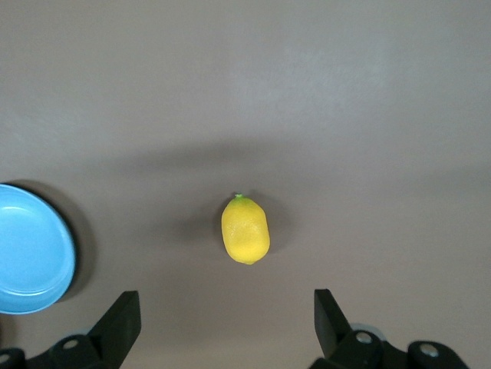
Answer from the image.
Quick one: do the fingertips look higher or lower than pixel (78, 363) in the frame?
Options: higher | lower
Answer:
higher
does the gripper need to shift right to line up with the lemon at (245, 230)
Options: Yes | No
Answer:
Yes
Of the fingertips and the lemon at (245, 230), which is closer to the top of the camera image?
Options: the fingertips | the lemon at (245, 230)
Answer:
the lemon at (245, 230)
